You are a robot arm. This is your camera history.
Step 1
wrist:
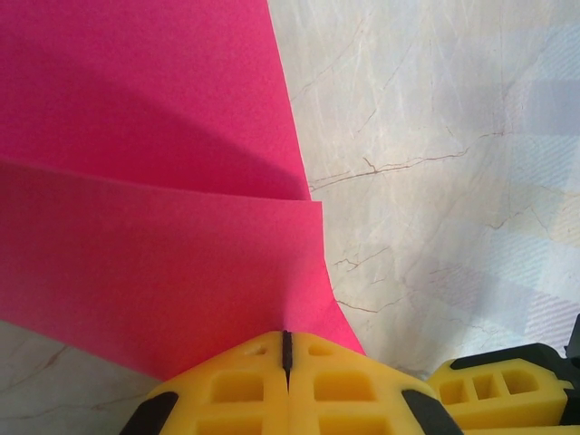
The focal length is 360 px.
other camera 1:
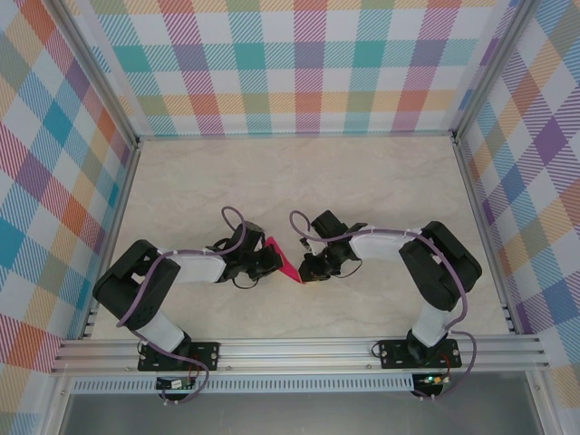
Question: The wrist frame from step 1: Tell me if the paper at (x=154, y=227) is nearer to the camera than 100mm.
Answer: yep

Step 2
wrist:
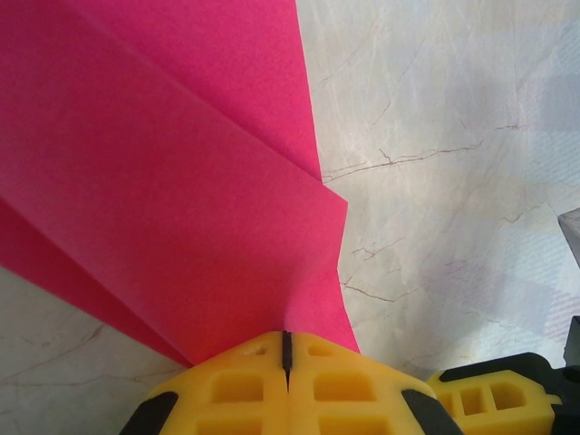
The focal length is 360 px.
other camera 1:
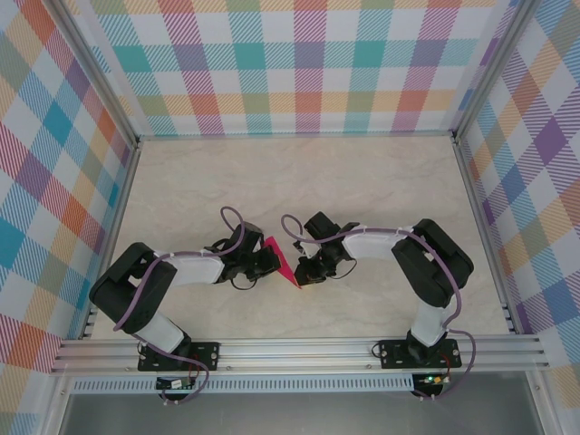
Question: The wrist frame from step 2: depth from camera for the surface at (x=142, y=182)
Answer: approx. 62mm

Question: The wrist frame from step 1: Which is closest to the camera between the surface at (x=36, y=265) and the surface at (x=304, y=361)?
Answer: the surface at (x=36, y=265)

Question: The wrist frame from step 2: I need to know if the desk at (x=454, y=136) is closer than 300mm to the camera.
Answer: yep

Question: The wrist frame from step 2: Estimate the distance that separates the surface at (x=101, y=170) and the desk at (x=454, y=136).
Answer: approx. 119mm

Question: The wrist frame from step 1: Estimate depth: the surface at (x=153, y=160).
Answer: approx. 62mm

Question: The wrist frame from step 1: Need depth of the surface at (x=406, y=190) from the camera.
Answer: approx. 120mm

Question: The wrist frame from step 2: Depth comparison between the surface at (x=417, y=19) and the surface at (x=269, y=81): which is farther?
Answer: the surface at (x=417, y=19)

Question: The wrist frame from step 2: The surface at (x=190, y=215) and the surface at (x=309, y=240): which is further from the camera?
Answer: the surface at (x=309, y=240)

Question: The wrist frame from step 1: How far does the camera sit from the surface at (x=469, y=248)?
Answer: approx. 168mm

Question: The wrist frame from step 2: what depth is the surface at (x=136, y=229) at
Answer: approx. 63mm

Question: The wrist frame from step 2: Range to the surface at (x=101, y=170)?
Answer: approx. 58mm

